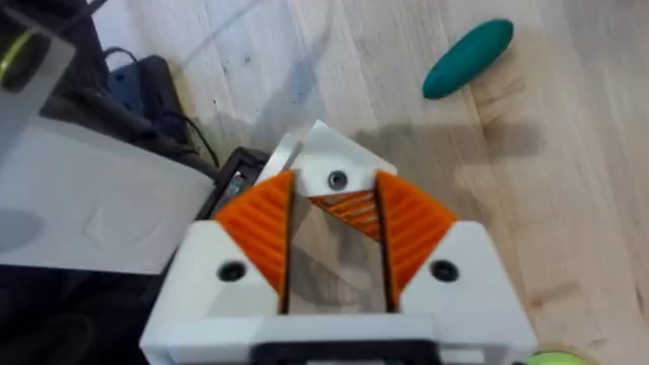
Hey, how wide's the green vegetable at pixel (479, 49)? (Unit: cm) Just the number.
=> 3.3
